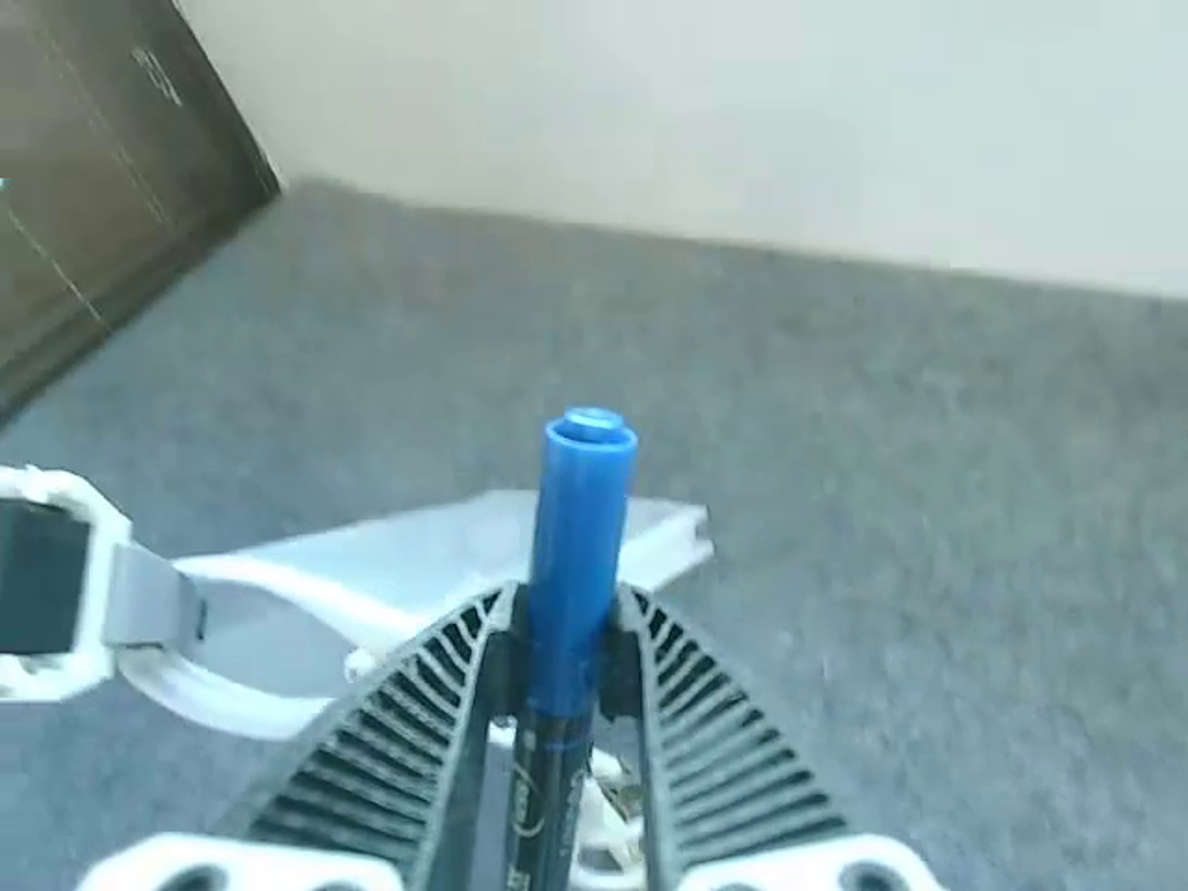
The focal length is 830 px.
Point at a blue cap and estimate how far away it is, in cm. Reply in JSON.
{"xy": [591, 444], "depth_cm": 11.7}
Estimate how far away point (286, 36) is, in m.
0.611
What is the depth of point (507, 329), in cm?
55.4
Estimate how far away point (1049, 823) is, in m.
0.295
